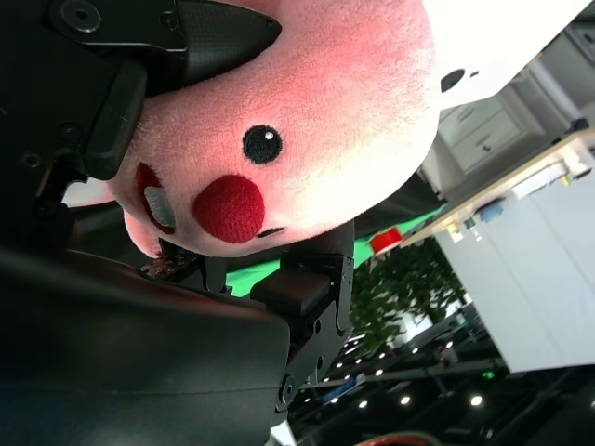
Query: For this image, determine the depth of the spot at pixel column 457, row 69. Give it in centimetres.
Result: About 54.5 cm.
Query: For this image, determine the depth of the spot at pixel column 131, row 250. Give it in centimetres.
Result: About 73.7 cm.
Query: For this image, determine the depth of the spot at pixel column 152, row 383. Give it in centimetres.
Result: About 5.8 cm.
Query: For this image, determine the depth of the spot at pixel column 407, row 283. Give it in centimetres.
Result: About 488.0 cm.
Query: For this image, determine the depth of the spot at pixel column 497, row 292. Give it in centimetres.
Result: About 251.9 cm.
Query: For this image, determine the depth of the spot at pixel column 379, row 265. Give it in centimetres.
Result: About 487.4 cm.
